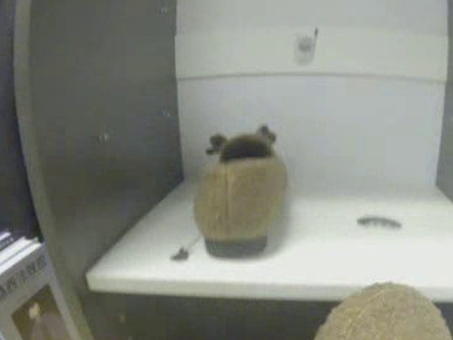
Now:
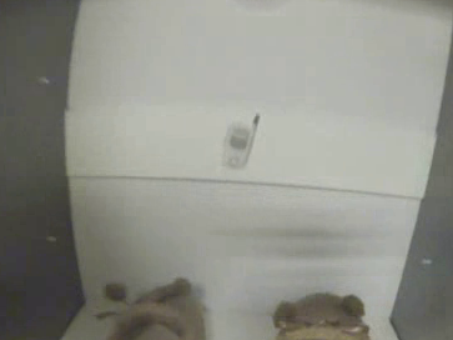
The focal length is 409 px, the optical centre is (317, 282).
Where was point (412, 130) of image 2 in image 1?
[429, 36]
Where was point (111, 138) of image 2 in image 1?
[211, 50]
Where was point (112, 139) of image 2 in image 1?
[212, 51]
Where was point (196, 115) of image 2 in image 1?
[273, 32]
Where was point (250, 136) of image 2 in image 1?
[312, 43]
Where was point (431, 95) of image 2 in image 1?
[438, 12]
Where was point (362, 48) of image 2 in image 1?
out of view
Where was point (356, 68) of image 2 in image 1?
out of view
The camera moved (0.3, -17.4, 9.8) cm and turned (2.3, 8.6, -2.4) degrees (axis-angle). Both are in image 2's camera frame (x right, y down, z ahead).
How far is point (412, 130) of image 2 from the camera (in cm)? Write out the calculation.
Match in image 1: (429, 36)
Lens distortion: too large to triangulate
Estimated depth ≈ 35.0 cm
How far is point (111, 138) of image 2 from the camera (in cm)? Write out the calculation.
Match in image 1: (211, 50)
Lens distortion: too large to triangulate
Estimated depth ≈ 31.4 cm
